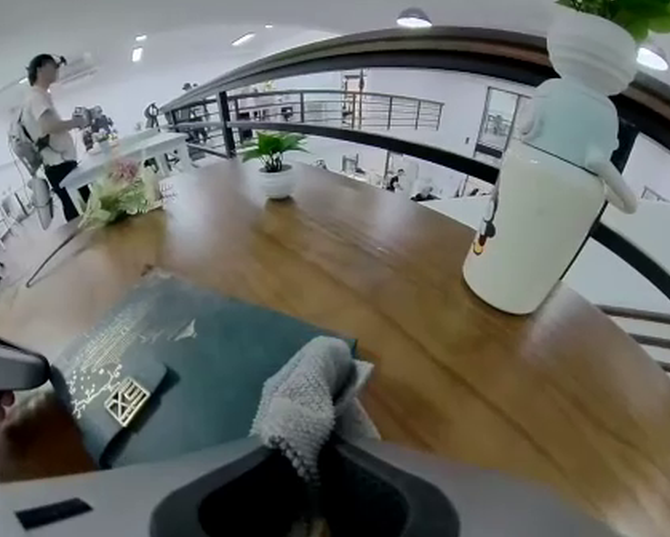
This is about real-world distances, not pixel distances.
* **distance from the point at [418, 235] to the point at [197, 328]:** 249 millimetres.
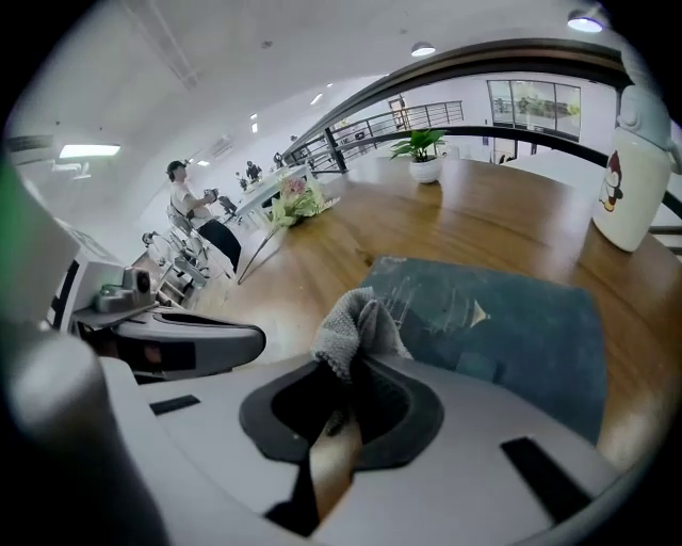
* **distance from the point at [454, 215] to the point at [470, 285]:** 121 millimetres.
